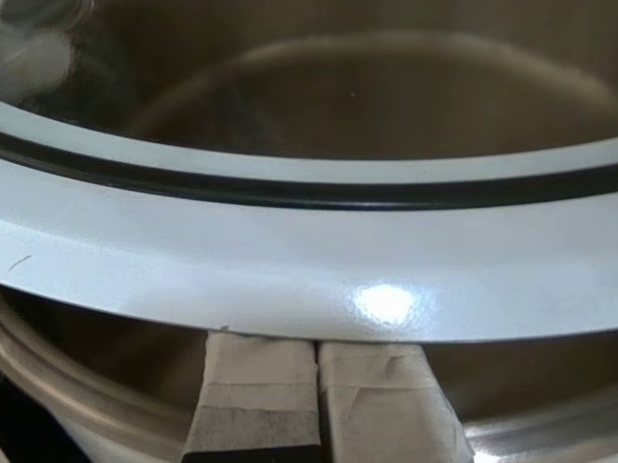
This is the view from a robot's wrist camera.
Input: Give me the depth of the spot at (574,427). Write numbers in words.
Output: five inches
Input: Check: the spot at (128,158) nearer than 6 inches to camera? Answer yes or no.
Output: yes
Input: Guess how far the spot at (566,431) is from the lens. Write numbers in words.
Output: five inches
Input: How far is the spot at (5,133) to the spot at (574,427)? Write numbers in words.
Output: five inches
